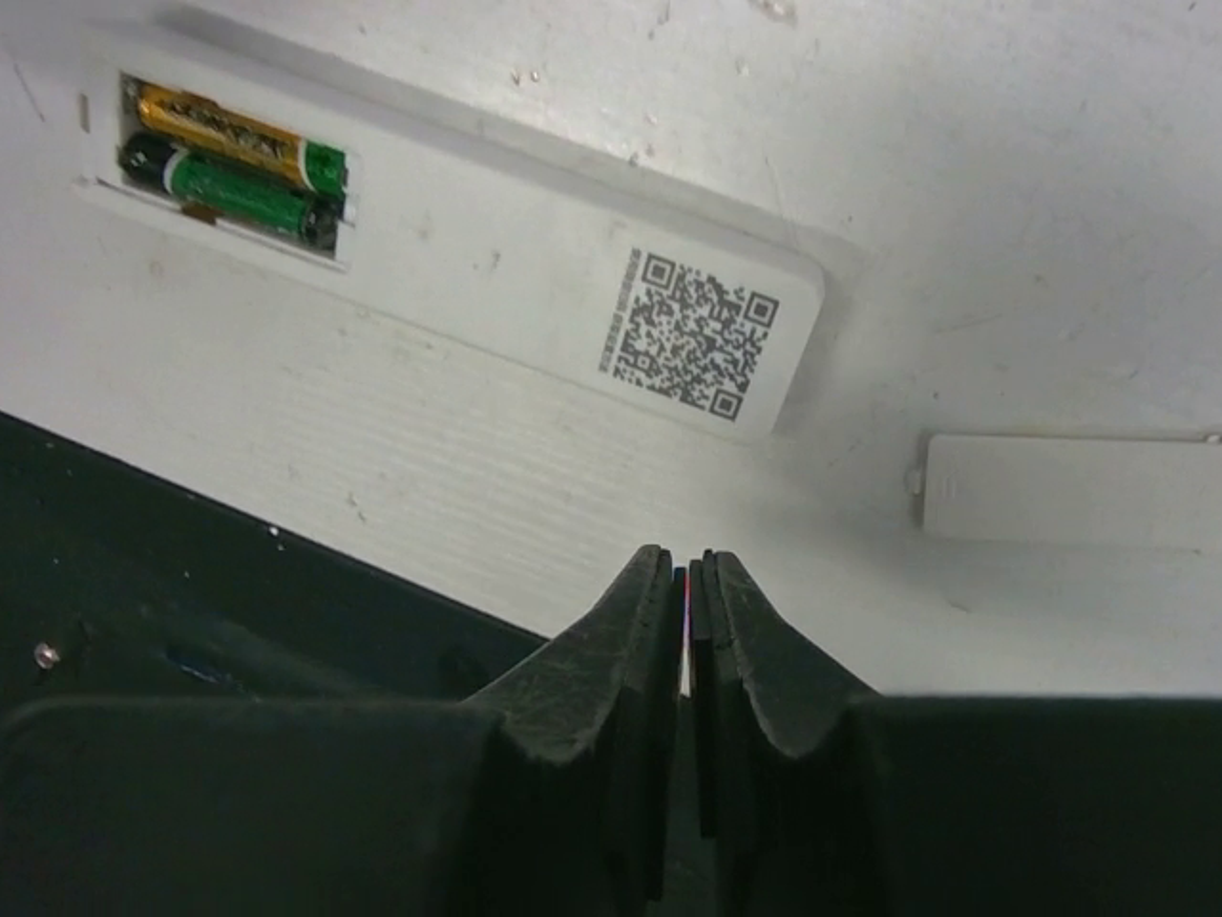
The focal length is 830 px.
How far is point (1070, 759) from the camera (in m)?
0.03
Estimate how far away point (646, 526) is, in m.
0.20
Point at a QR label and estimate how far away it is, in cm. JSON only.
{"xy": [692, 323], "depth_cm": 15.3}
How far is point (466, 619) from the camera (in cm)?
22.1
